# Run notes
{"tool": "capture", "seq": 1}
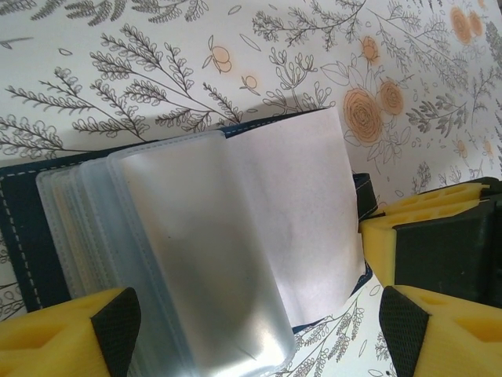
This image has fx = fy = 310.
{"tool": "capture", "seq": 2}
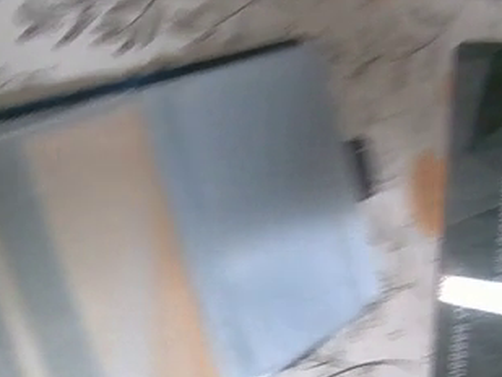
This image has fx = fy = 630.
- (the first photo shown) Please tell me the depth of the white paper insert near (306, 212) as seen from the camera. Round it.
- approx. 0.14 m
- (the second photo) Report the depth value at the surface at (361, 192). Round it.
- approx. 0.24 m
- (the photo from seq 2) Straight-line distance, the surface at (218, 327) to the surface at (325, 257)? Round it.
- approx. 0.05 m
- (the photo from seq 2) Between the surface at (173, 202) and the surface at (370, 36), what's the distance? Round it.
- approx. 0.13 m
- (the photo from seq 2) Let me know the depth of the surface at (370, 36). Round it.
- approx. 0.27 m
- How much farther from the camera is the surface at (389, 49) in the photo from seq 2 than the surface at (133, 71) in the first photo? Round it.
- 0.15 m
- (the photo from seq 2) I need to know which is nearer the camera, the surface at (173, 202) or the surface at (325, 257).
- the surface at (173, 202)
